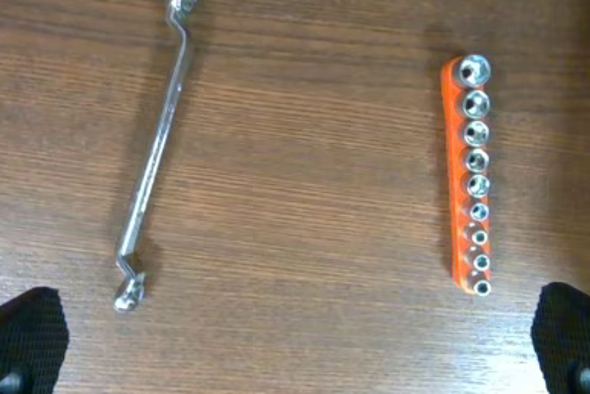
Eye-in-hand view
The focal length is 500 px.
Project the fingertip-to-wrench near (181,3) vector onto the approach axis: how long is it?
173 millimeters
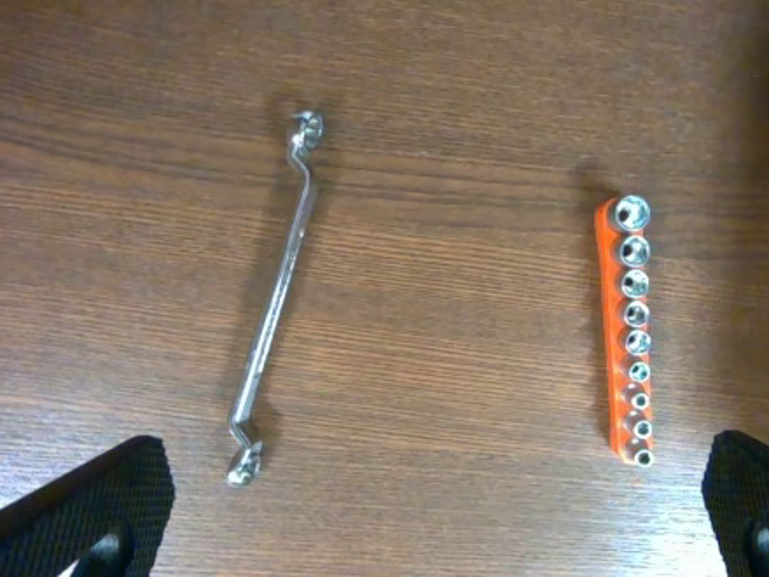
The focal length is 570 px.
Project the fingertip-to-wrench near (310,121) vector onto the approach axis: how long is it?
177 millimeters
